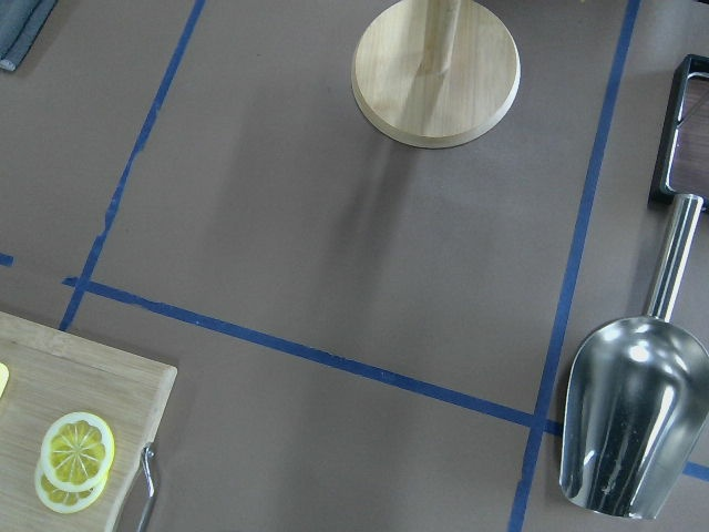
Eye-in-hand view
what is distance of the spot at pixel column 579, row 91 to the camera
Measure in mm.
Depth: 455 millimeters.
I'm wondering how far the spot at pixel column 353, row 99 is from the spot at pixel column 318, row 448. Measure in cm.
~30.6 centimeters
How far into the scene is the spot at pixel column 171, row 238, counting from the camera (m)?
That's 0.454 meters.
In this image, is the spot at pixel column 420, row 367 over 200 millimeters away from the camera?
Yes
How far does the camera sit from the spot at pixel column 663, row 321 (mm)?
Estimated at 359 millimeters.
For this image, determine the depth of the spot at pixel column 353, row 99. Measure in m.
The depth is 0.471 meters.
